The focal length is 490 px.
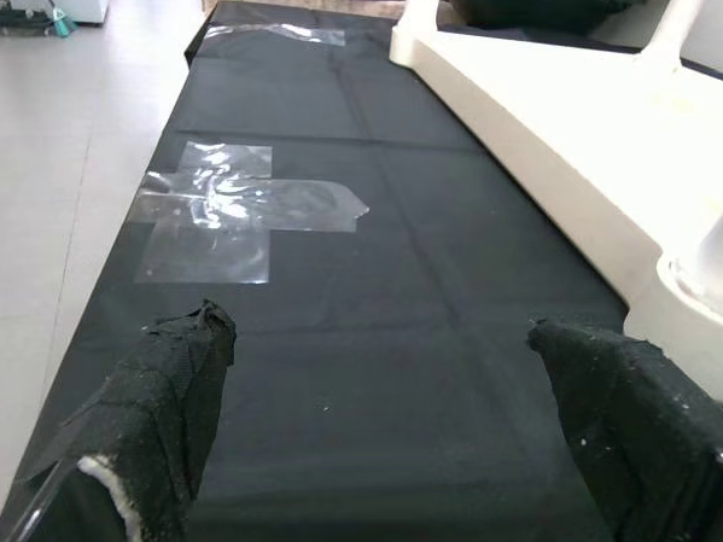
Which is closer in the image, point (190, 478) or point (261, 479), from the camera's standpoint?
point (190, 478)

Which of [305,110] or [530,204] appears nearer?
[530,204]

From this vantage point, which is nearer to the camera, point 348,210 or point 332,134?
point 348,210

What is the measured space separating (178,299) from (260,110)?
228mm

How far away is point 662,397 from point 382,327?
5.55 inches

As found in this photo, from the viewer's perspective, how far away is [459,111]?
423mm

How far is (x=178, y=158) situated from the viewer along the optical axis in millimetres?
303

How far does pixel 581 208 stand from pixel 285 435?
0.21 meters

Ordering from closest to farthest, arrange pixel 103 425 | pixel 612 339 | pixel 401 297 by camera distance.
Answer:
pixel 103 425, pixel 612 339, pixel 401 297

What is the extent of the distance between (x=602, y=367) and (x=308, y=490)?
0.329ft

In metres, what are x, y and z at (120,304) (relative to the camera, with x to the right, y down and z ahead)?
(-0.096, 0.014, 0.196)

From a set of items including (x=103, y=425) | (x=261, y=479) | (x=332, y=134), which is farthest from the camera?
(x=332, y=134)

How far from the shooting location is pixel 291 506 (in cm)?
14.3

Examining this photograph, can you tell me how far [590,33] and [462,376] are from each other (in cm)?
89.6

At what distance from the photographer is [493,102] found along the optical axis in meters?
0.37

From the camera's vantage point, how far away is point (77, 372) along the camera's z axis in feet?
0.55

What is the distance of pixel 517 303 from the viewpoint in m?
0.23

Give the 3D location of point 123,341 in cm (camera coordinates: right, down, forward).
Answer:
(-8.7, 2.6, 18.0)

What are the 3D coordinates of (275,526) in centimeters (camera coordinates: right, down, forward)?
(-2.5, 7.6, 14.5)

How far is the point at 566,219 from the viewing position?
284 mm

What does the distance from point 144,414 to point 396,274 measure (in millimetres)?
179

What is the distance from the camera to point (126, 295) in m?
0.20

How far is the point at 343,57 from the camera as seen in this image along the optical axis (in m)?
0.54
